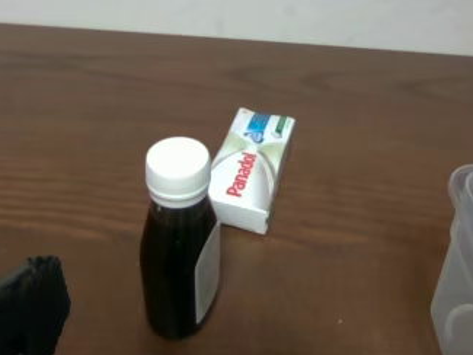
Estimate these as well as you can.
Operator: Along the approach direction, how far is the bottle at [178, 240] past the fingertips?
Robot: Estimated 0.102 m.
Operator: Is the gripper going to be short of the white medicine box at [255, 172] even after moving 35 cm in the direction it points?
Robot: no
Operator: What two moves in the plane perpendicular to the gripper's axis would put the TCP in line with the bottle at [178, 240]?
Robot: The alignment correction needed for the bottle at [178, 240] in the gripper's frame is 0.047 m left and 0.081 m down.
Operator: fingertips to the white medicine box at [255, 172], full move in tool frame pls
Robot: You'd move 0.017 m left, 0.120 m down and 0.219 m forward.
